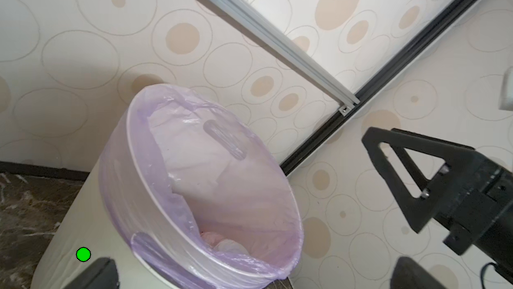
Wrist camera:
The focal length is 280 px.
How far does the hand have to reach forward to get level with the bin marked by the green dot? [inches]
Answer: ~5.3 in
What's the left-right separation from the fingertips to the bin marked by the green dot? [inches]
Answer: 6.7 in to the left
